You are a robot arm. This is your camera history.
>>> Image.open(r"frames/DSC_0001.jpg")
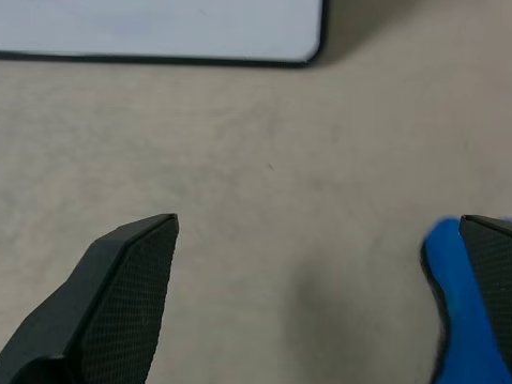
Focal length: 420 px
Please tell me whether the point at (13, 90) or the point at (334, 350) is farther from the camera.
I'd go with the point at (13, 90).
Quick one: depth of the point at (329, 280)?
15.1 centimetres.
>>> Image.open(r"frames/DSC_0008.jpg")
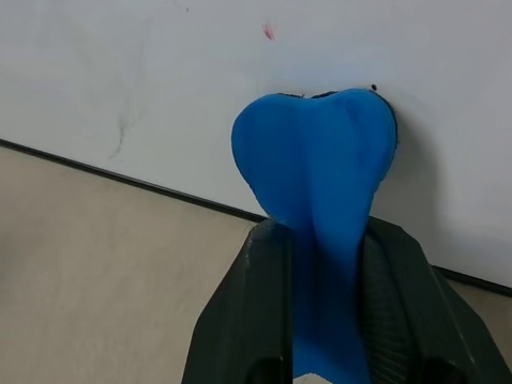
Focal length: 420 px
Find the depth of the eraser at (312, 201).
Maybe 8.7 centimetres.
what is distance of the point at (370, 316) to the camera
It's roughly 7.9 centimetres from the lens.
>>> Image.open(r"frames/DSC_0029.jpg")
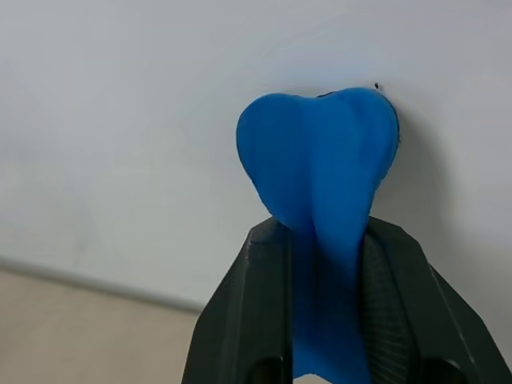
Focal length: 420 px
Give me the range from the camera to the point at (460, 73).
Its depth is about 8.7 centimetres.
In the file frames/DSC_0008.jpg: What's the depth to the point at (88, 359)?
14.4 centimetres or so.
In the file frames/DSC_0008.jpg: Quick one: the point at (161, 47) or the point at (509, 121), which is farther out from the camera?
The point at (161, 47) is the more distant one.
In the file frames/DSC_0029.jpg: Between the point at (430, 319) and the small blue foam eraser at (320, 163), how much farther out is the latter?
Just about 2.2 centimetres.
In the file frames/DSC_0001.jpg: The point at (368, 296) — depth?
About 14.7 centimetres.
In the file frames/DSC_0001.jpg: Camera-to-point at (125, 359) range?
Roughly 7.0 centimetres.
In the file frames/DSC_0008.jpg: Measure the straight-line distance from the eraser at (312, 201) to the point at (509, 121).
It's about 4.5 centimetres.
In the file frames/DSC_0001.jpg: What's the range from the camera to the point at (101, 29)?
Close to 19.4 centimetres.
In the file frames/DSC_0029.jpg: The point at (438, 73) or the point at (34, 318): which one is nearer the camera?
That's the point at (438, 73).
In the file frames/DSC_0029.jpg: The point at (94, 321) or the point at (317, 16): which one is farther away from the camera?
The point at (94, 321) is more distant.
